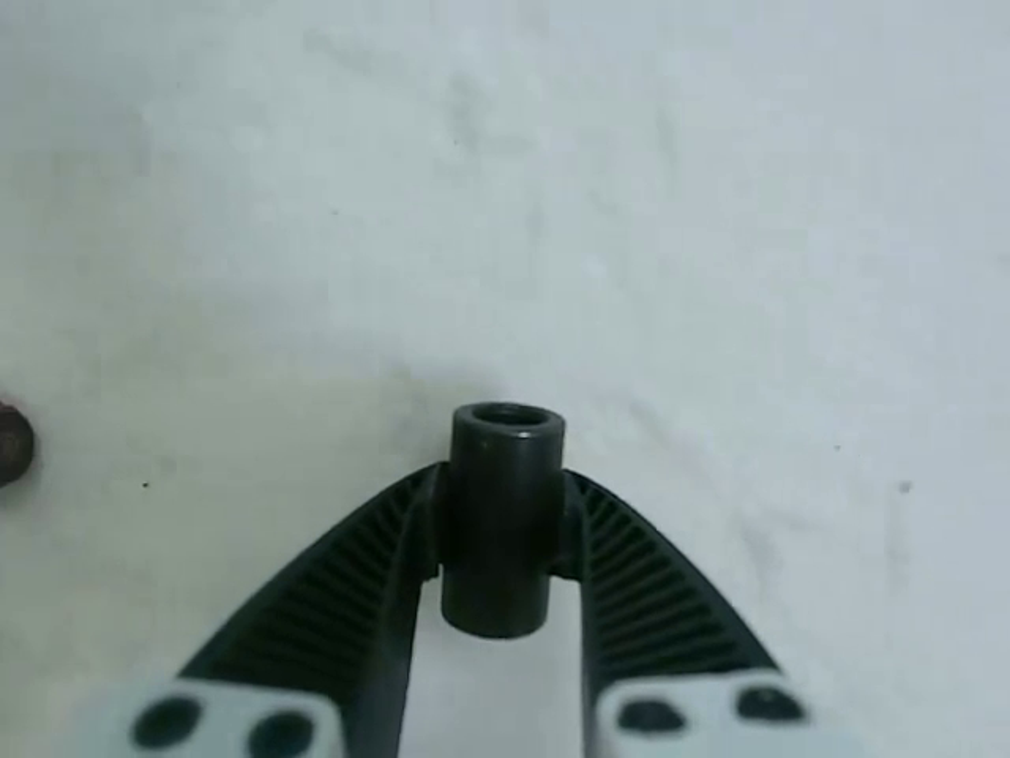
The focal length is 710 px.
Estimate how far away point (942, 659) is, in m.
0.146
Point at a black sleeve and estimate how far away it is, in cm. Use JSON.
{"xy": [507, 520], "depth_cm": 11.8}
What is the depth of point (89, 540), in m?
0.149
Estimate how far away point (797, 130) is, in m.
0.133
